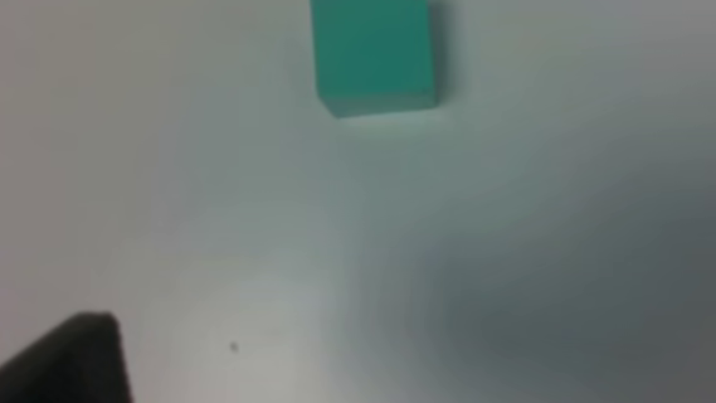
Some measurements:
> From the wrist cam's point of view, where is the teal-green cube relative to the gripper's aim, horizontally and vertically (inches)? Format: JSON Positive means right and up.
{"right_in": -0.3, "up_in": 0.2}
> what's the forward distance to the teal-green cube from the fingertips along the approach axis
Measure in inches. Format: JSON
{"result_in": 6.1}
